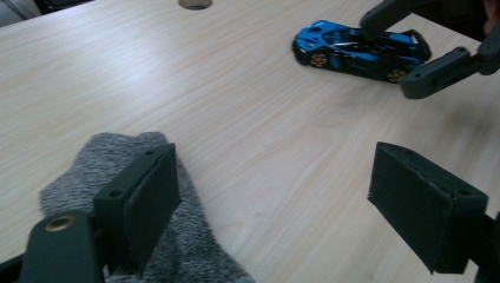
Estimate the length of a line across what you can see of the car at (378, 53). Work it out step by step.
Physical span ≈ 15.0 cm
Edges: (292, 44), (427, 59)
Apparent span = √((427 − 292)² + (59 − 44)²) = 136 px
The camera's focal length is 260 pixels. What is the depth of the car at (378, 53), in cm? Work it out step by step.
Distance = focal length × physical span ÷ apparent span = 260 × 15.0 ÷ 136 = 28.7 cm
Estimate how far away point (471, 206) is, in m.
0.060
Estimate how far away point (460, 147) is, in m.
0.246
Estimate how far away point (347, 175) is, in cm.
21.8
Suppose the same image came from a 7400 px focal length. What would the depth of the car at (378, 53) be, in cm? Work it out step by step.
Distance = focal length × physical span ÷ apparent span = 7400 × 15.0 ÷ 136 = 816.2 cm
